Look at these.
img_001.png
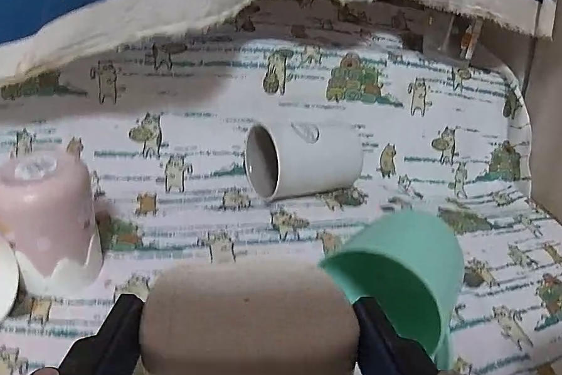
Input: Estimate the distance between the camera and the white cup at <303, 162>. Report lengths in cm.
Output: approximately 37.7 centimeters
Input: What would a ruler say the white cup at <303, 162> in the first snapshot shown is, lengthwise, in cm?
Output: approximately 13.6 centimeters
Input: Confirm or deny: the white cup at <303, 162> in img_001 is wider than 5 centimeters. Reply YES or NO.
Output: YES
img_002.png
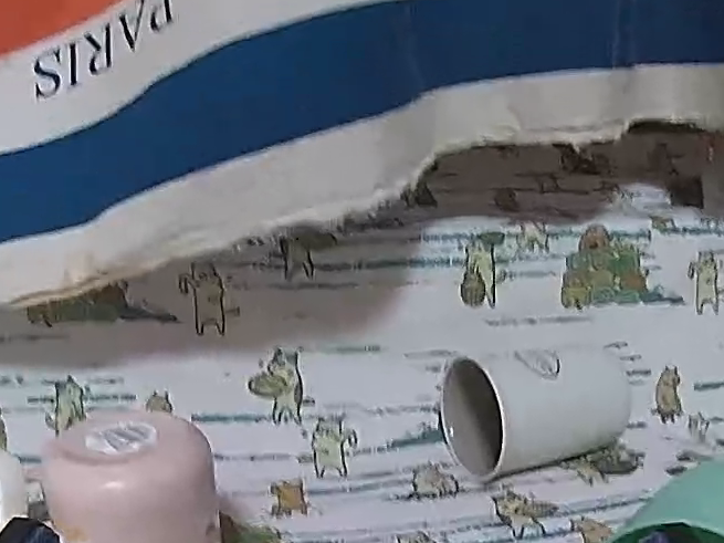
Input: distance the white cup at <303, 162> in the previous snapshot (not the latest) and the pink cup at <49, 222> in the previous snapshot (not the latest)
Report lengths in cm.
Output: approximately 24.1 centimeters
